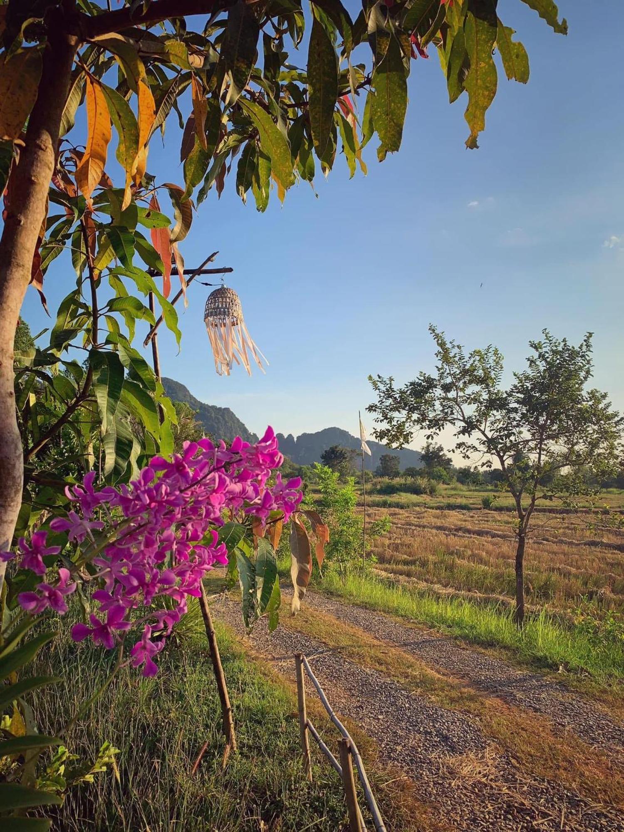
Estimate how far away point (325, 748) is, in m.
1.945
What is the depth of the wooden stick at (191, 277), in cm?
146.5
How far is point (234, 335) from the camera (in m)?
1.699
